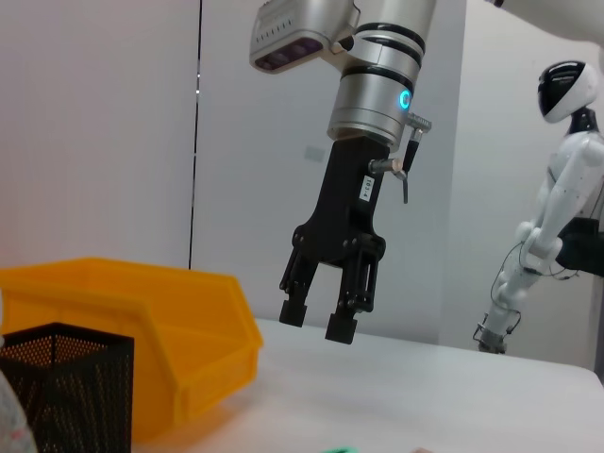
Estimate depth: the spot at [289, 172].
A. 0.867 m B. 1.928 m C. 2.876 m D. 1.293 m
A.
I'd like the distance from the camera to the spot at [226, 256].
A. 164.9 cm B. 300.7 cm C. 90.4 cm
C.
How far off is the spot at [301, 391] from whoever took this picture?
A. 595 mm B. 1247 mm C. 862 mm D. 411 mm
A.
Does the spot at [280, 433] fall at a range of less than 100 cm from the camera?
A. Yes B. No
A.
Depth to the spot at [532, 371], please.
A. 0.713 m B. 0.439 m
A.
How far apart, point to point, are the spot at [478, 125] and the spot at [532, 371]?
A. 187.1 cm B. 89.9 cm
A.
